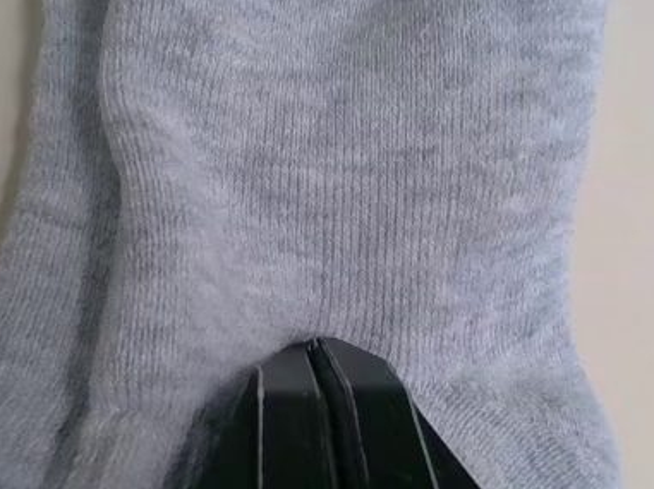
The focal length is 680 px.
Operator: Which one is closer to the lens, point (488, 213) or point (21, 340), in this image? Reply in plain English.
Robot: Of point (488, 213) and point (21, 340), the camera is closer to point (21, 340).
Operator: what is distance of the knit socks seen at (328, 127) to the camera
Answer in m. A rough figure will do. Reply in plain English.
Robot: The knit socks seen at (328, 127) lies at roughly 0.10m from the camera.
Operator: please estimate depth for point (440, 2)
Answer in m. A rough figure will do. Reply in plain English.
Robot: The estimated depth of point (440, 2) from the camera is 0.11m.
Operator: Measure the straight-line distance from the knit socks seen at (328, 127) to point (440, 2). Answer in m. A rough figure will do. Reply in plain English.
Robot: distance from the knit socks seen at (328, 127) to point (440, 2) is roughly 0.03m
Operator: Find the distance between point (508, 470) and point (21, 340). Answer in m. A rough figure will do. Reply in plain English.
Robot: distance from point (508, 470) to point (21, 340) is roughly 0.07m
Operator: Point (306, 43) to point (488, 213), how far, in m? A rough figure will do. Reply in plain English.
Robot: Point (488, 213) lies at a distance from point (306, 43) of about 0.04m.
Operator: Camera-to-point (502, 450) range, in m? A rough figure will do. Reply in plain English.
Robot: Along the camera's viewing axis, point (502, 450) is 0.10m out.
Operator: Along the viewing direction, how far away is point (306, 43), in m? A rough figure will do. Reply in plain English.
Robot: The camera is separated from point (306, 43) by 0.11m.
